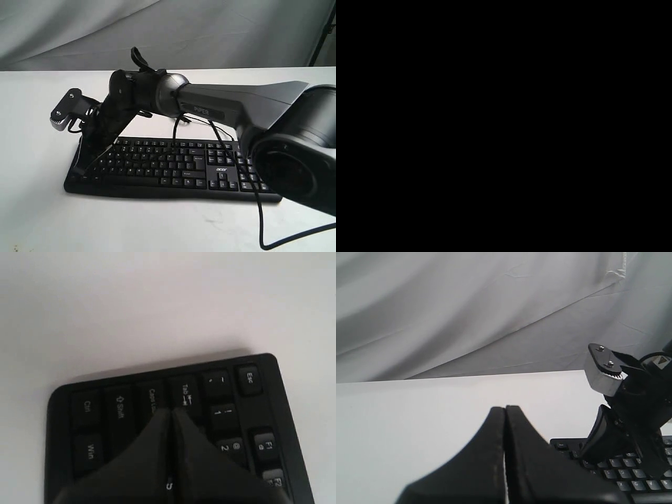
Are my finger tips less than 14 cm off from the keyboard at (630, 478)?
Options: Yes | No
=> No
